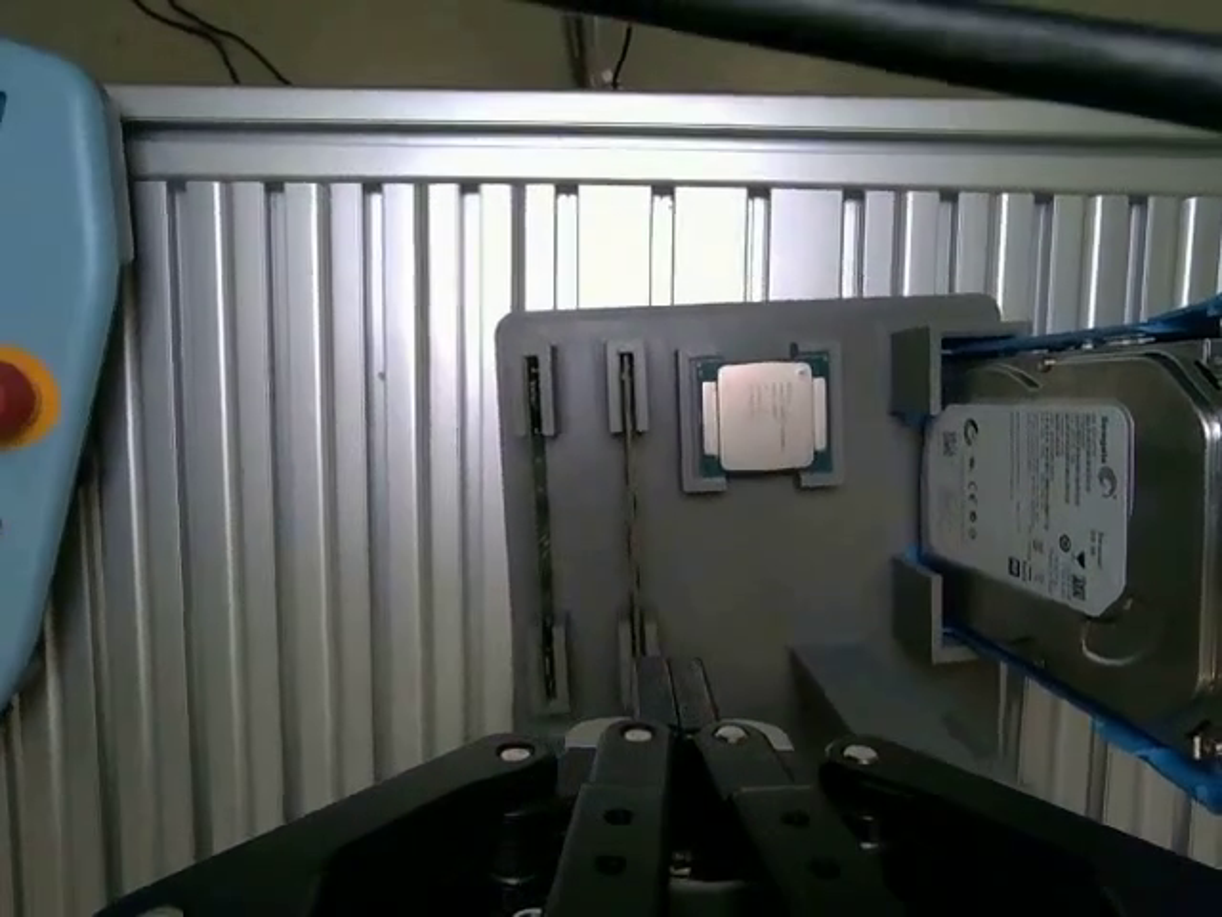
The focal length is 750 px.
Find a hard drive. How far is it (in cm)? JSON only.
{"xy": [1070, 507], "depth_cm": 21.3}
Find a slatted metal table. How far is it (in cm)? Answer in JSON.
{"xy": [308, 535], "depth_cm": 31.9}
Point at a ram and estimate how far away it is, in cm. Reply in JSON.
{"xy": [629, 507], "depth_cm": 31.0}
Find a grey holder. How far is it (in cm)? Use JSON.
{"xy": [764, 593], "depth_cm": 31.5}
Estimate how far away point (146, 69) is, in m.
1.095
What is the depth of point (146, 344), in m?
0.310
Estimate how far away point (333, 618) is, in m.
0.322
